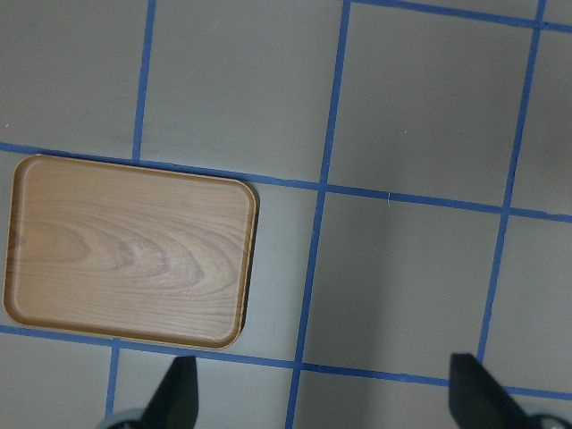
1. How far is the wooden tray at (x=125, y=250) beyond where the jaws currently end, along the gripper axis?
About 14.8 inches, forward only.
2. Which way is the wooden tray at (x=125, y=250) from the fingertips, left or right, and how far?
Just about 8.8 inches to the left.
